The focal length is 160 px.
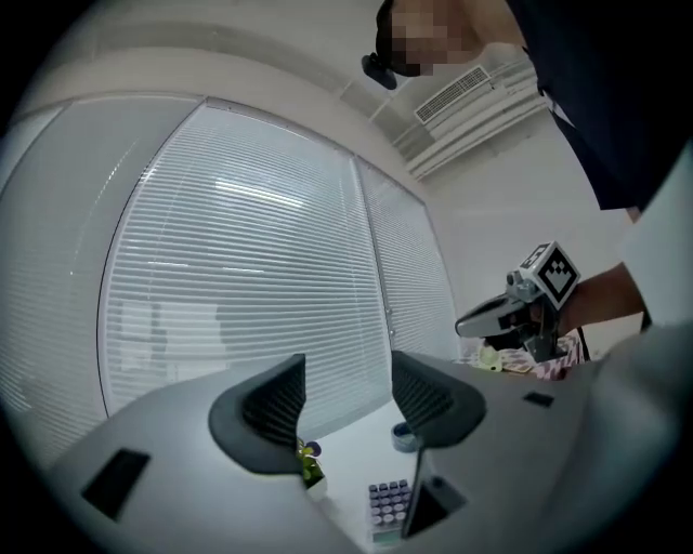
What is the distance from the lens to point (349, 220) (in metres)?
0.759

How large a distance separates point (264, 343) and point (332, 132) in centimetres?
122.6

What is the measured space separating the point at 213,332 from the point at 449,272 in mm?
1808

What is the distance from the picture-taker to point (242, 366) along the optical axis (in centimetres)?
34.5

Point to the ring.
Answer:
(402, 436)

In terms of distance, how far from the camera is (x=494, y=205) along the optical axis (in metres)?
1.201

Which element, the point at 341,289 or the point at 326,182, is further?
the point at 326,182

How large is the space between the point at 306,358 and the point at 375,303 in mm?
385

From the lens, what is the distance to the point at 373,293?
2.410 feet

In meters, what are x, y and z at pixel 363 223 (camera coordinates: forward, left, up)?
(0.816, -0.079, 0.274)

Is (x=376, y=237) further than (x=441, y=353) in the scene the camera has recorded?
No

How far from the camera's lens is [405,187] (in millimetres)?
1275

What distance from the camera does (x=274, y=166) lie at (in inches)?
21.93

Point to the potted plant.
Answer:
(311, 465)

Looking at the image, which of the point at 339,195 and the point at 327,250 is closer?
the point at 327,250

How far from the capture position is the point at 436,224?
5.318 feet

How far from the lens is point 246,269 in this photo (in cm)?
41.9

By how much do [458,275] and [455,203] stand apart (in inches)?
30.56

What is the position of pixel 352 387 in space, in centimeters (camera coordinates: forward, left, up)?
(53.8, -1.7, -41.5)

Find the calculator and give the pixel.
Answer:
(391,506)
